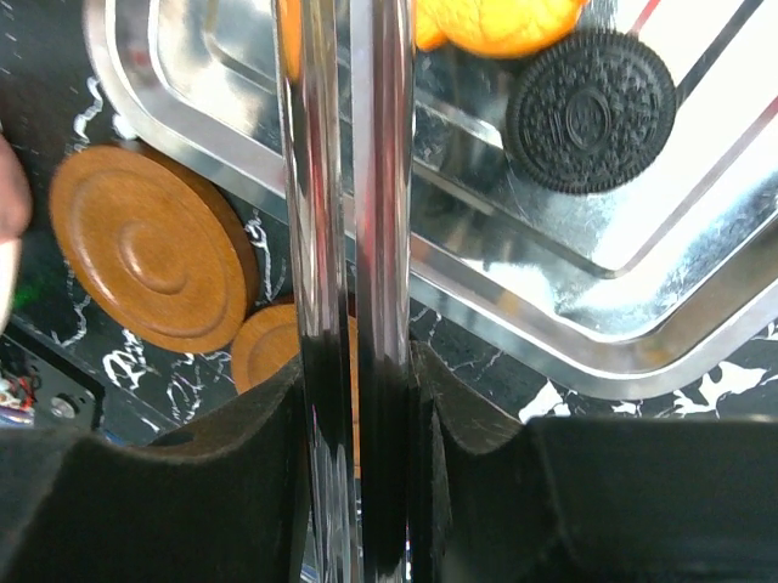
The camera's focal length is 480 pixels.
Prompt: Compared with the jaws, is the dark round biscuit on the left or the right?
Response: right

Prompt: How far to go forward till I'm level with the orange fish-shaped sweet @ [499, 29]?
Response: 5.2 centimetres

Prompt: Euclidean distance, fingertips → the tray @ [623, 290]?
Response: 9.6 centimetres

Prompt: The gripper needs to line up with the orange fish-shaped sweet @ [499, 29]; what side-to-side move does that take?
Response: right: 3.8 centimetres

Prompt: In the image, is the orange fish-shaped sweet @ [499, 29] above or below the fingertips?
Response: above

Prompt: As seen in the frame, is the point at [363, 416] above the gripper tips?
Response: no

